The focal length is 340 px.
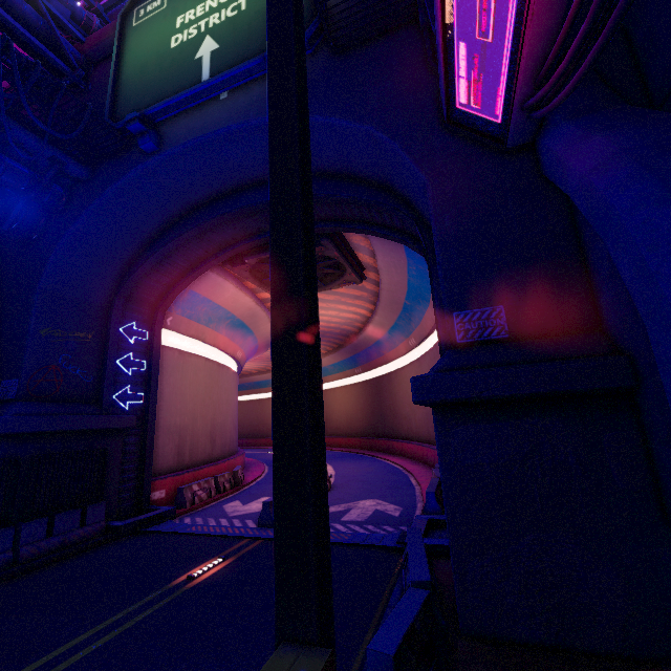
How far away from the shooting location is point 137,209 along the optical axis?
12461 mm

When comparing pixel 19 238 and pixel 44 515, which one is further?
pixel 19 238

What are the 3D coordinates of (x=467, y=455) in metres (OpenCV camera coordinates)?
(2.18, 1.99, 5.57)

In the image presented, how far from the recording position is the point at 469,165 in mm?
7078

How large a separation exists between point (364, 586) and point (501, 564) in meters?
3.38

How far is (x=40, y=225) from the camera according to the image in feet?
39.7

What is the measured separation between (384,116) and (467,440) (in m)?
7.52

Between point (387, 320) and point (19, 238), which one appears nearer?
point (19, 238)

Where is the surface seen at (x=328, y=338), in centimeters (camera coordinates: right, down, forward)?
(-73, 28, 3572)

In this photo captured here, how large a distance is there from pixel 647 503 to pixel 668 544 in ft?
1.69

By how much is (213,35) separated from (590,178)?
11.3 metres

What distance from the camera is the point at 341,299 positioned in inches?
969

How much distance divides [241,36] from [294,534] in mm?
12683

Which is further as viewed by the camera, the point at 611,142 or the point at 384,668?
the point at 611,142

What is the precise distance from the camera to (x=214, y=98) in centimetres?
1044

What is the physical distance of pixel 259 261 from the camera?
17.2m

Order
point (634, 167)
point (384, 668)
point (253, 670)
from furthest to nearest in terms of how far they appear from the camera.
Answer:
1. point (253, 670)
2. point (634, 167)
3. point (384, 668)

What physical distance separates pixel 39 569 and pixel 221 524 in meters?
5.08

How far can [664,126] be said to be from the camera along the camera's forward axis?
14.5 ft

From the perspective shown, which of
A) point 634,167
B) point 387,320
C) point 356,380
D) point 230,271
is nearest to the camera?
point 634,167

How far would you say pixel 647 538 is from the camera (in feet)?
15.1

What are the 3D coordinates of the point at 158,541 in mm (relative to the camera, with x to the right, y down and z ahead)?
(-5739, 6692, 10898)

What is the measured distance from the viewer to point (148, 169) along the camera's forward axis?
11250 millimetres
